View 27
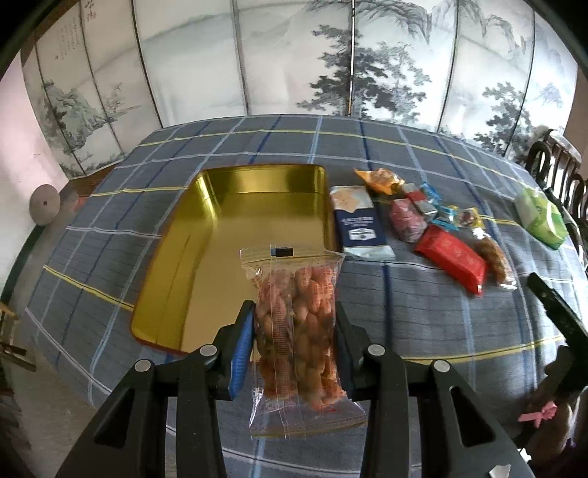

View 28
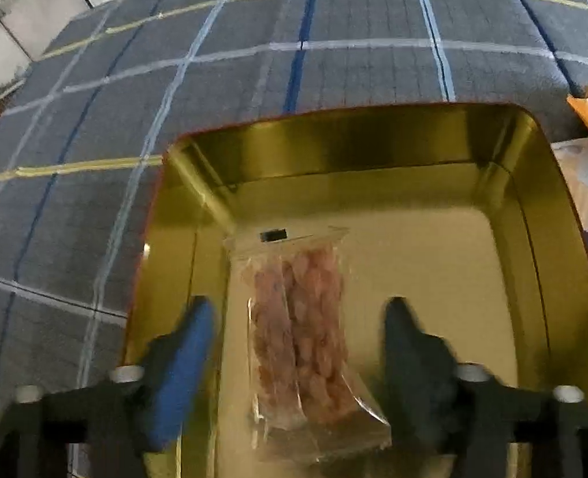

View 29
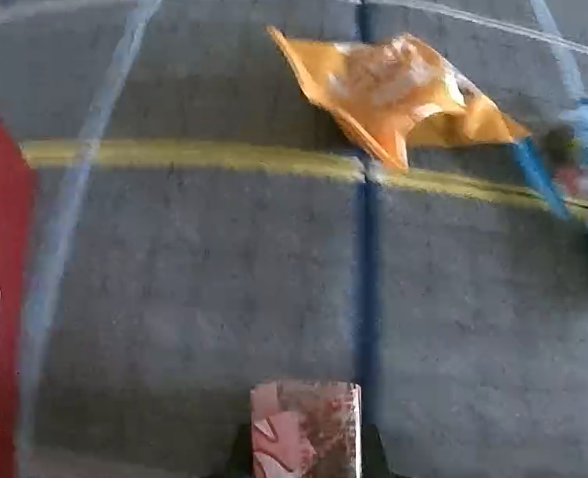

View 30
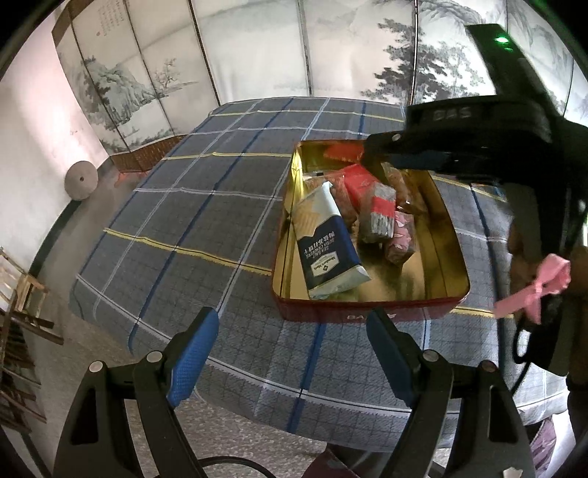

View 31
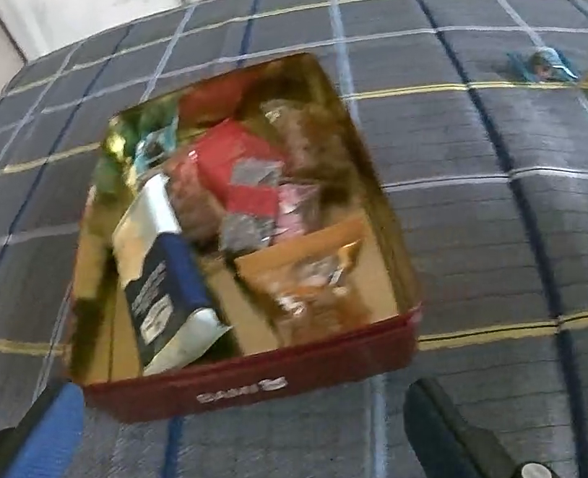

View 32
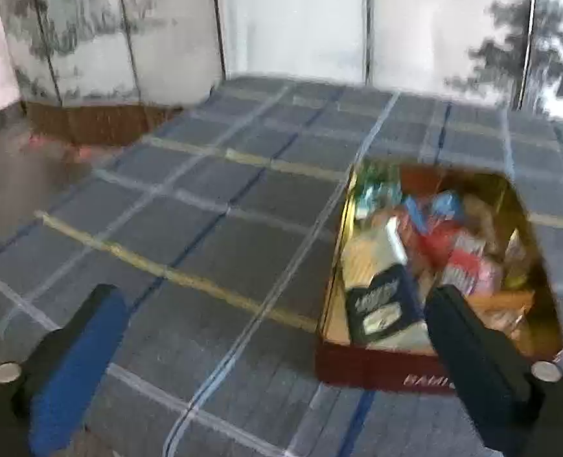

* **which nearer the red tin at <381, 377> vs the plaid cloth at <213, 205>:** The red tin.
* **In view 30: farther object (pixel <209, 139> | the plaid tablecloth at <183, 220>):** Pixel <209, 139>.
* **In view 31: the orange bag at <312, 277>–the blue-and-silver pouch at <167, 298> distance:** 78mm.
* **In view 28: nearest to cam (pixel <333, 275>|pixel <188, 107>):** Pixel <333, 275>.
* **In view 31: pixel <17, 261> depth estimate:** 324mm.
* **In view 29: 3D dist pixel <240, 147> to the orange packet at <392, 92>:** 57mm.
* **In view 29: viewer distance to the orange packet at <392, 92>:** 146mm.
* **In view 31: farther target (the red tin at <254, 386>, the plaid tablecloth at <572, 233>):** The plaid tablecloth.
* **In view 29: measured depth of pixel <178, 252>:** 150mm.
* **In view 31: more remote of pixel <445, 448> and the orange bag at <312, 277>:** The orange bag at <312, 277>.
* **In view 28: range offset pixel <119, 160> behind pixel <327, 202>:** 56mm.
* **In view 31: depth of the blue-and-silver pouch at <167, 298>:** 228mm.
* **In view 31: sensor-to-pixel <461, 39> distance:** 392mm.
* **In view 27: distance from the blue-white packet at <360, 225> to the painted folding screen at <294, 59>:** 905mm.
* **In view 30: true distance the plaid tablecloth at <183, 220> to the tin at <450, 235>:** 342mm.
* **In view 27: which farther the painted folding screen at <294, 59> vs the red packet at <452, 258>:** The painted folding screen.
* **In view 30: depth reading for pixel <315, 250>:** 223mm.
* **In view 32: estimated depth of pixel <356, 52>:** 1136mm.
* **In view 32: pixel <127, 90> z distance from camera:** 1572mm.
